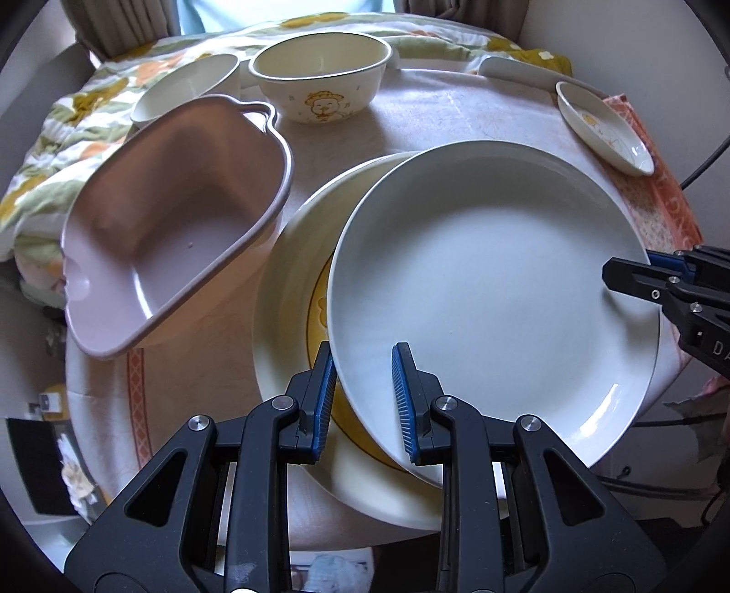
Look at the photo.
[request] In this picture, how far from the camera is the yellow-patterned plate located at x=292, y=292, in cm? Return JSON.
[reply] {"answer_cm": 12.6}
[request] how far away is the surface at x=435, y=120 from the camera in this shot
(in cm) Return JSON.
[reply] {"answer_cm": 22.0}
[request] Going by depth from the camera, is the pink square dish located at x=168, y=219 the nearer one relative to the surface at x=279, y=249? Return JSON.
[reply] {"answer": false}
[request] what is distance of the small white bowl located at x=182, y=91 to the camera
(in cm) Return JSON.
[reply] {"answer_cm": 19.7}
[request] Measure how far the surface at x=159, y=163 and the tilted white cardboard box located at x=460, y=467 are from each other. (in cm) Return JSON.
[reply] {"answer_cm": null}
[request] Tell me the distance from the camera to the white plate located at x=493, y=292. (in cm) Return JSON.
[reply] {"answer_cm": 13.0}
